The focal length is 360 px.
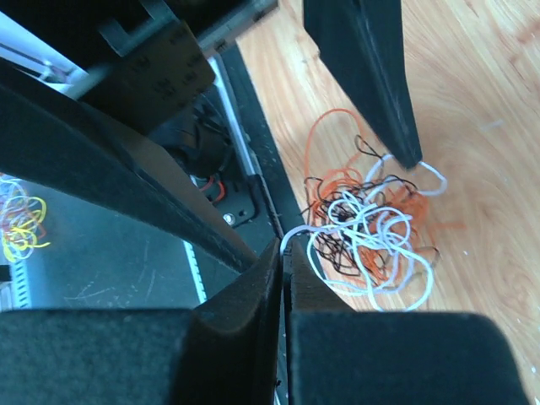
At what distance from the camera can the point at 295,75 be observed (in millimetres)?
438

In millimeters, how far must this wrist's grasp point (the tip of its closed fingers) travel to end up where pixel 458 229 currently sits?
249

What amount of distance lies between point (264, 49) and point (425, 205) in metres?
0.282

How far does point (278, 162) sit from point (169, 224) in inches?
13.31

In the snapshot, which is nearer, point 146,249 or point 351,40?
point 351,40

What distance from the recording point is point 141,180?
0.107m

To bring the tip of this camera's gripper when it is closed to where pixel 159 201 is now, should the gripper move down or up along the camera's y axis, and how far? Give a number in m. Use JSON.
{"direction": "up", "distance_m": 0.019}

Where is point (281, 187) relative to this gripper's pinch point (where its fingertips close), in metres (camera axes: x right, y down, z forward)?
(0.008, -0.036, 0.291)

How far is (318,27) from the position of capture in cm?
13.5

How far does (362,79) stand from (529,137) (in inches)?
10.75

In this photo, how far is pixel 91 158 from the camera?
3.83 inches

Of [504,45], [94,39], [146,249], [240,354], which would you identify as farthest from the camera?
[146,249]

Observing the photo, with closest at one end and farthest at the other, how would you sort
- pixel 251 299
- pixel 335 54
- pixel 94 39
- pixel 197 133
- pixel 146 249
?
1. pixel 251 299
2. pixel 94 39
3. pixel 335 54
4. pixel 197 133
5. pixel 146 249

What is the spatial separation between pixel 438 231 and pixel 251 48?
0.328 meters

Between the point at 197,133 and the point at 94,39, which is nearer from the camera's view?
the point at 94,39

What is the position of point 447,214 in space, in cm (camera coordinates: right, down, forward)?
(17.1, 1.2, 33.6)

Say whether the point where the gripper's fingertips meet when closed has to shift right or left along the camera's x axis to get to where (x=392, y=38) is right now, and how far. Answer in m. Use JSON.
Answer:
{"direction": "right", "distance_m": 0.031}

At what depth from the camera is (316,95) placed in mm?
421

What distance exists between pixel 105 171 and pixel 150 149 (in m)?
0.030

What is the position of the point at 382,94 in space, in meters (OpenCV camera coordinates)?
(0.038, -0.037, 0.120)

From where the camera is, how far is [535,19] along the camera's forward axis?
0.317m

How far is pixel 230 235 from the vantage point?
0.138 metres

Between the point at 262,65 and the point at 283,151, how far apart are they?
12.1cm

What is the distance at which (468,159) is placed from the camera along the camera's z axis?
332 millimetres

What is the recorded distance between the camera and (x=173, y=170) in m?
0.136

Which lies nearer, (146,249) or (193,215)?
(193,215)

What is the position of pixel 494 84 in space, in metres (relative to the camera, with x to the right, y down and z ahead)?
(0.215, -0.113, 0.328)
